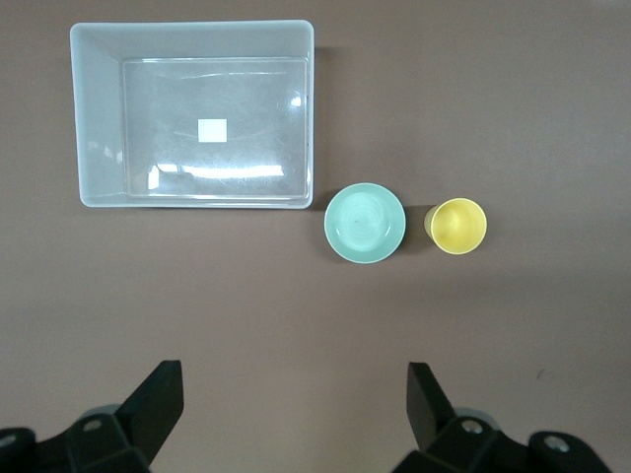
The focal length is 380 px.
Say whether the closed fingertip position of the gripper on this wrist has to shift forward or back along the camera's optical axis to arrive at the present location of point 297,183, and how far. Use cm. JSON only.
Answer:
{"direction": "forward", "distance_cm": 44.4}

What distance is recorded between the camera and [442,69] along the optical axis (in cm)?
58.0

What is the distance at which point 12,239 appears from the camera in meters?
0.632

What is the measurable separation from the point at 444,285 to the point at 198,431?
0.490 meters

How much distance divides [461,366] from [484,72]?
470 millimetres

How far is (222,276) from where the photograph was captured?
0.628 meters

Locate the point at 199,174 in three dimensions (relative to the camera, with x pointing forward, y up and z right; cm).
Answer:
(61.1, 10.5, -19.0)

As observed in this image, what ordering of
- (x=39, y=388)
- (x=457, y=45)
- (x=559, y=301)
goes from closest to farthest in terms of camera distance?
1. (x=457, y=45)
2. (x=559, y=301)
3. (x=39, y=388)

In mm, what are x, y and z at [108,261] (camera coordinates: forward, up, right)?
(631, -35, -348)

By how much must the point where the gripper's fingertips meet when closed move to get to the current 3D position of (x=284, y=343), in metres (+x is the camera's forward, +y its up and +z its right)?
(0.474, -0.109, -0.047)

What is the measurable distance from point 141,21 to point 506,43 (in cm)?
56.0

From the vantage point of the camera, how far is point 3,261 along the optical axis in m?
0.637

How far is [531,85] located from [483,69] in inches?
3.07

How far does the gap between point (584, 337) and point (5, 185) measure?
983mm

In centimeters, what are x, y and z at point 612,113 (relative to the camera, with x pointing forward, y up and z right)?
(58.0, 19.5, 45.1)

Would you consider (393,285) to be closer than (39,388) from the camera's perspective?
Yes

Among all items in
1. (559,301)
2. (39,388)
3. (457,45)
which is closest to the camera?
(457,45)

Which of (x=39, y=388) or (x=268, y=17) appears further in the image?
(x=39, y=388)

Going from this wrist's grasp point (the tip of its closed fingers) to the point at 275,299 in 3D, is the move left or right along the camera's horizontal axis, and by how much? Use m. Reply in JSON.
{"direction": "left", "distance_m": 0.061}

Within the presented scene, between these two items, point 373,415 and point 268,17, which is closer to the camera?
point 268,17

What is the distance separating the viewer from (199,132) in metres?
0.603

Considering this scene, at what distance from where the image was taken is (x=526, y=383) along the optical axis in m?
0.634

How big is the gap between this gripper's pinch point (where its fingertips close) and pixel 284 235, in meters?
0.461

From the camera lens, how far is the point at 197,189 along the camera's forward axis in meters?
0.614

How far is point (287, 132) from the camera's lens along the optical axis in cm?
59.9

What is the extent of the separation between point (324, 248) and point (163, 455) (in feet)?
1.538

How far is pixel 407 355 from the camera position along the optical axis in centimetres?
63.5
